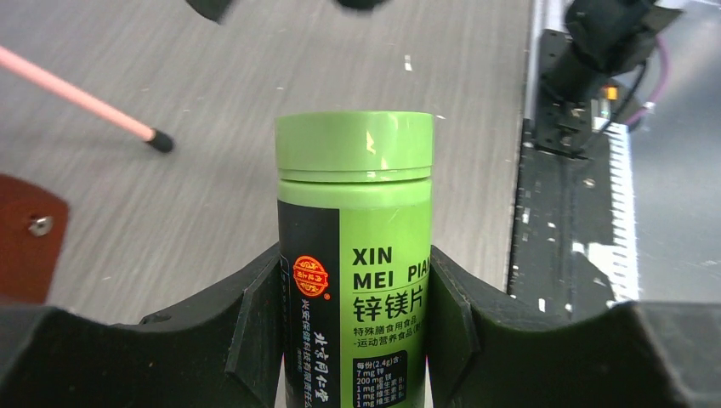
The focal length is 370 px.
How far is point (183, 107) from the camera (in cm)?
41.5
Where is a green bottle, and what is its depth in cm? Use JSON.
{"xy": [354, 156], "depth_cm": 9.4}
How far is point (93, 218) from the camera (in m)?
0.356
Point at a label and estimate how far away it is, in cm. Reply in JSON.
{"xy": [354, 251], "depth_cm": 9.7}
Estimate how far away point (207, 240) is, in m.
0.356
